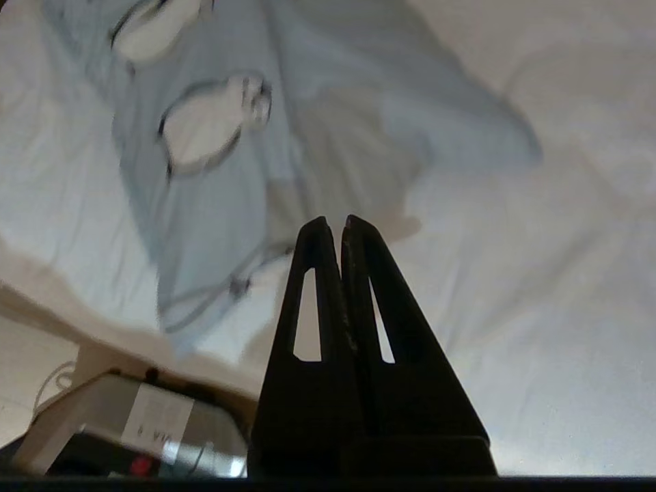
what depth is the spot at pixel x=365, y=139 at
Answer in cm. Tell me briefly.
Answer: About 36.5 cm from the camera.
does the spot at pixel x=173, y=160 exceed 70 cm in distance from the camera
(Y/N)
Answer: N
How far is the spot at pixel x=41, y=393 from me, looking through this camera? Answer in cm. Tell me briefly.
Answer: Roughly 107.1 cm.
